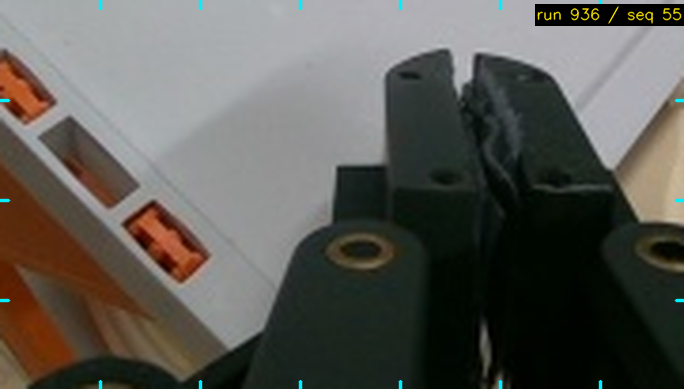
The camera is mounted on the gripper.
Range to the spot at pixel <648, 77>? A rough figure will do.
13 centimetres
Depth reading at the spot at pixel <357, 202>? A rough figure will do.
9 centimetres
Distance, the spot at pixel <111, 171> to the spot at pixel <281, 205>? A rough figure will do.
2 centimetres
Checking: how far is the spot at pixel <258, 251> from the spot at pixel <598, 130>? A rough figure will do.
5 centimetres
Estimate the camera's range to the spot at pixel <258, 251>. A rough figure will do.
10 centimetres
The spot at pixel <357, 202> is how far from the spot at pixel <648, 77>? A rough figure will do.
7 centimetres
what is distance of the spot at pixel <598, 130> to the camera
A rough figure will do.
12 centimetres
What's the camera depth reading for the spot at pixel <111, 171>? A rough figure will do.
10 centimetres
